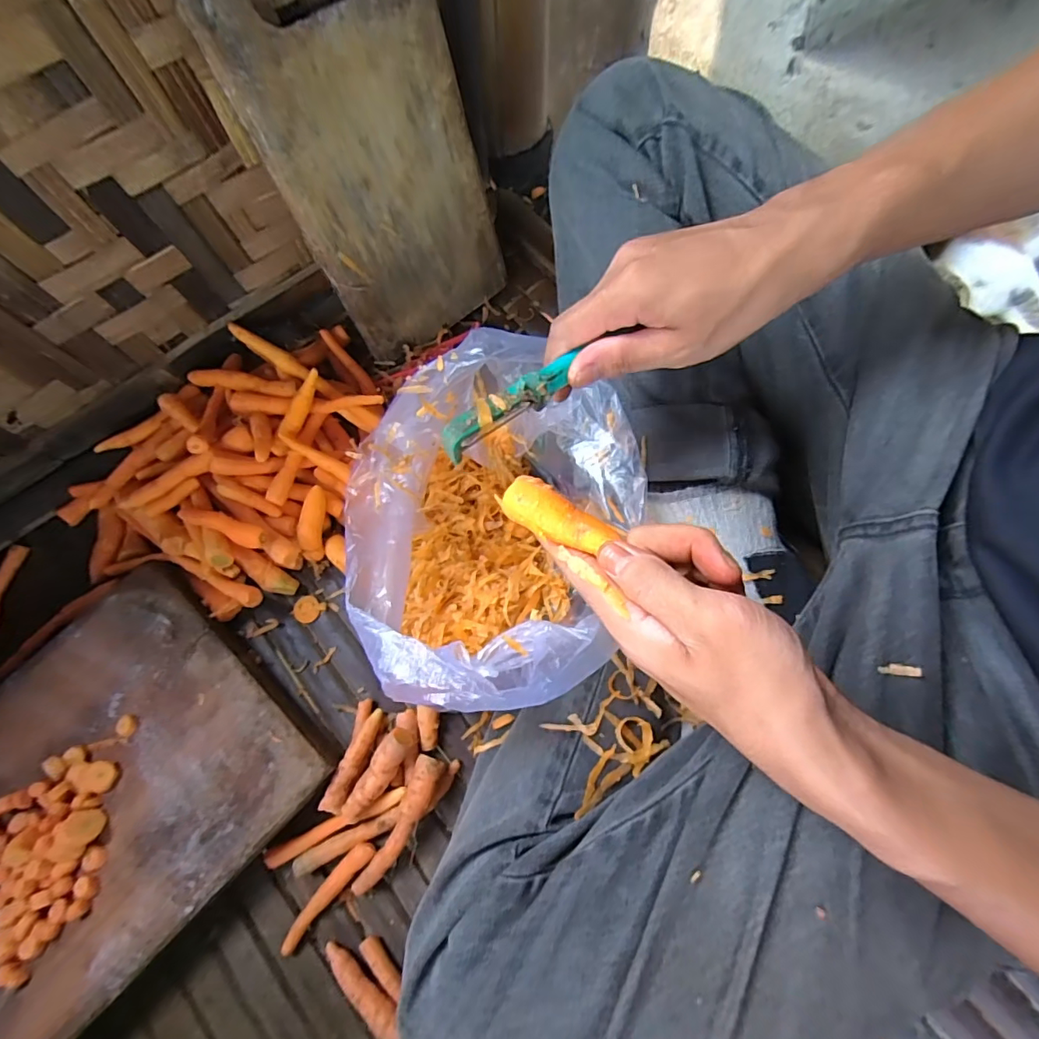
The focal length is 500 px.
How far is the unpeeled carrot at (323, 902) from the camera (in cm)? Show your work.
Endpoints: (370, 842), (280, 950)
Actual span ≈ 9.9 cm
Apparent span = √((370 − 280)² + (950 − 842)²) = 141 px
Distance from the camera = focal length × actual span ÷ apparent span = 500 × 9.9 ÷ 141 = 35.1 cm
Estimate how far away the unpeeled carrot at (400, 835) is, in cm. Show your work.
Endpoints: (434, 758), (363, 894)
Actual span ≈ 11.1 cm
Apparent span = √((434 − 363)² + (894 − 758)²) = 153 px
Distance from the camera = focal length × actual span ÷ apparent span = 500 × 11.1 ÷ 153 = 36.3 cm
